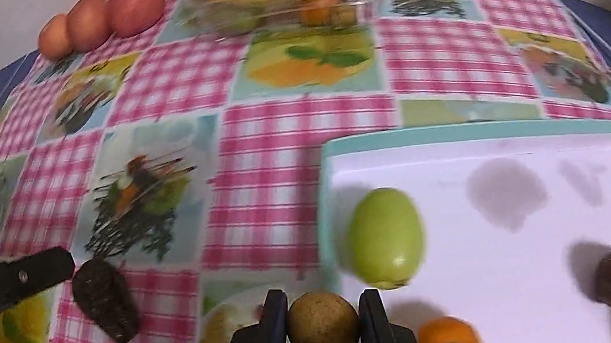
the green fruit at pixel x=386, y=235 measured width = 1.4 in
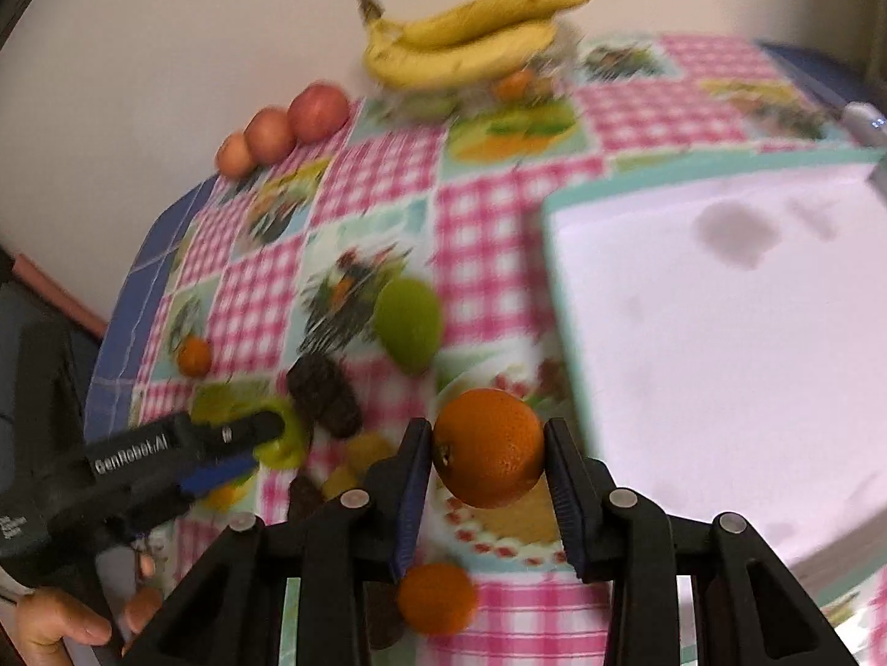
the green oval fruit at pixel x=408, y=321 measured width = 1.5 in
